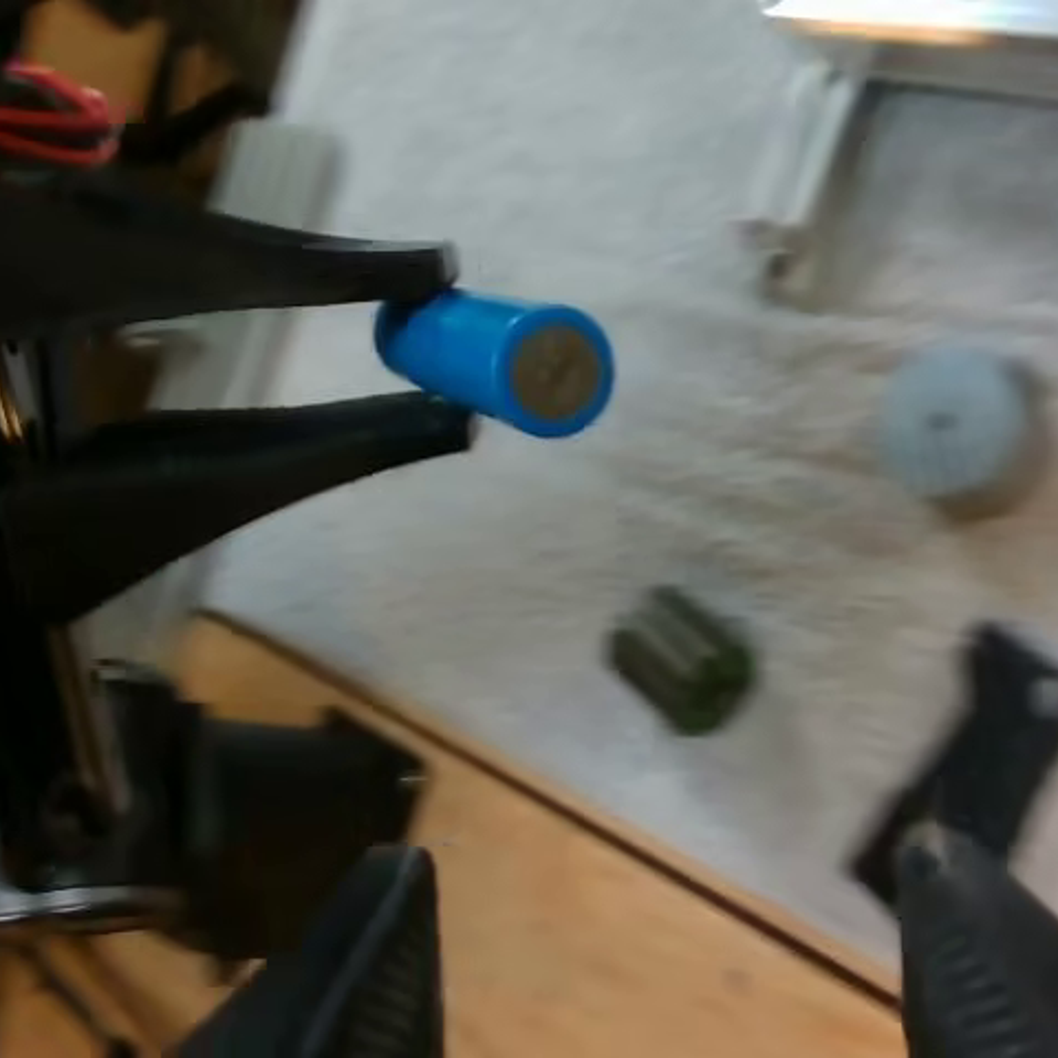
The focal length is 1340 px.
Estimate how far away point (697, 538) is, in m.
0.513
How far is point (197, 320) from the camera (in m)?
0.747
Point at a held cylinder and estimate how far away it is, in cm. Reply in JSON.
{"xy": [501, 364], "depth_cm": 18.9}
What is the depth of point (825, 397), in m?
0.488
